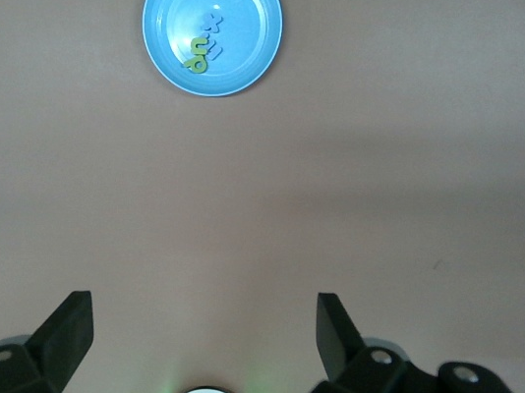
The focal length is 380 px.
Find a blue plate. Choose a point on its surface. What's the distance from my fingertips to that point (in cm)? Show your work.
Where the fingertips would meet: at (204, 314), depth ≈ 16.4 cm
Blue plate: at (212, 11), depth ≈ 55.3 cm
Forward = object depth - fingertip depth = 55.3 - 16.4 = 38.9 cm
Right of the fingertips ≈ -1.2 cm
Down from the fingertips ≈ -29.4 cm
Distance = sqrt(forward^2 + right^2 + down^2) = sqrt(38.9^2 + (-1.2)^2 + (-29.4)^2) = 48.8 cm
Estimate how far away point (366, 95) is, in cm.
57.4
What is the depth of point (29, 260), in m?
0.648
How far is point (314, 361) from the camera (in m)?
0.666
